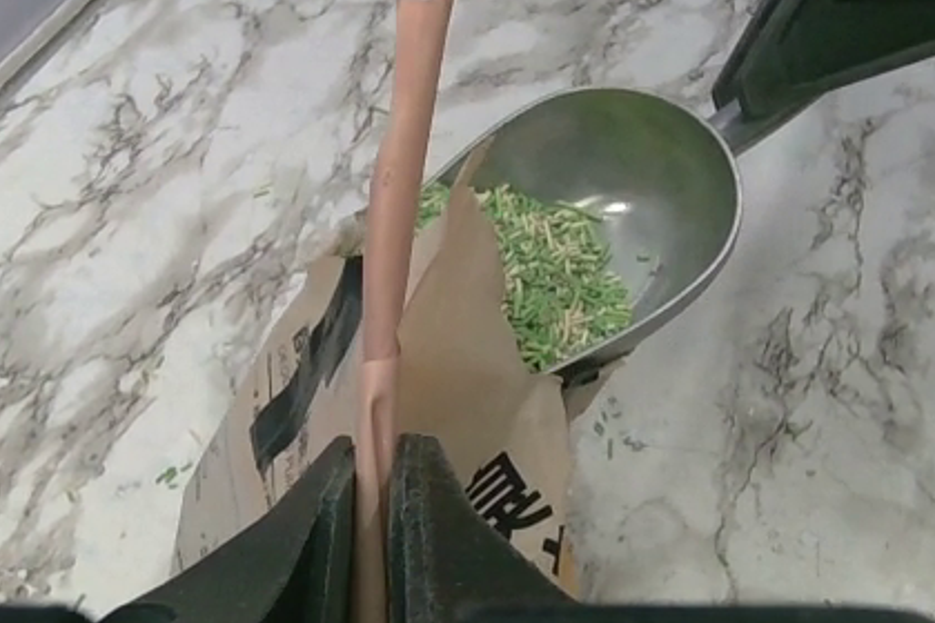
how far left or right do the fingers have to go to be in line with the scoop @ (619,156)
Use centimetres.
7 cm right.
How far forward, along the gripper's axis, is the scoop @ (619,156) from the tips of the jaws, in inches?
5 in.
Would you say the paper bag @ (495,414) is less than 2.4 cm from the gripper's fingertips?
No.
